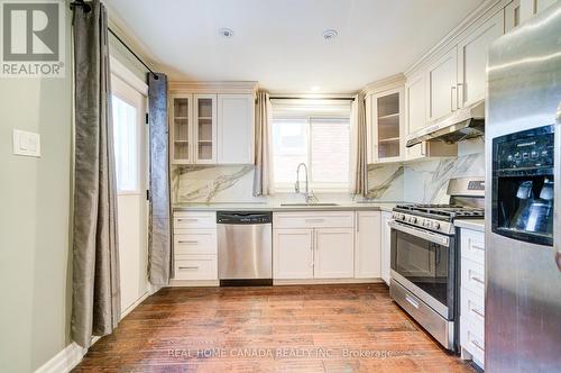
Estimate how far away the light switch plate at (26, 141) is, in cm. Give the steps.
Endpoints: (13, 143), (40, 143)
True size ~ 14.4 cm
Size in pixels = 40 - 13 = 27 px
Focal length ~ 250 px
Depth = focal length * true size / size in pixels = 250 * 14.4 / 27 = 133.3 cm
